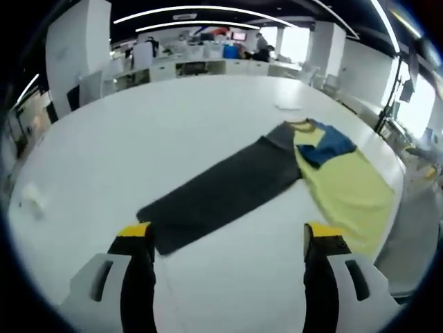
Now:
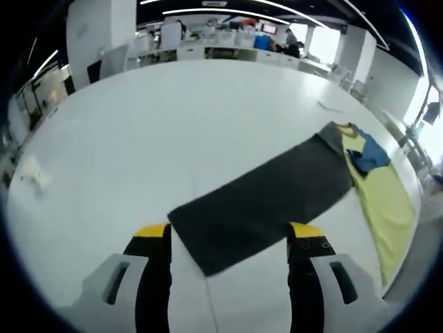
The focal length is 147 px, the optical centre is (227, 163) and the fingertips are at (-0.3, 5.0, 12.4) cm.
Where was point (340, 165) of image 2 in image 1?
[286, 161]
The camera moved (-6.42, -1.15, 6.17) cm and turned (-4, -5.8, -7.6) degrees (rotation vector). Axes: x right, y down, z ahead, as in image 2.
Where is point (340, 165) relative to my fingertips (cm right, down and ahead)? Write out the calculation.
Match in image 1: (286, 161)
Lens distortion: too large to triangulate
Depth: about 23.6 cm
Right of the camera: about 23.1 cm
Down from the camera: about 0.4 cm
Offset = (right, down, depth) - fingertips = (23.1, 0.4, 23.6) - (-0.3, 5.0, 12.4) = (23.4, -4.6, 11.2) cm
Between the fingers? no
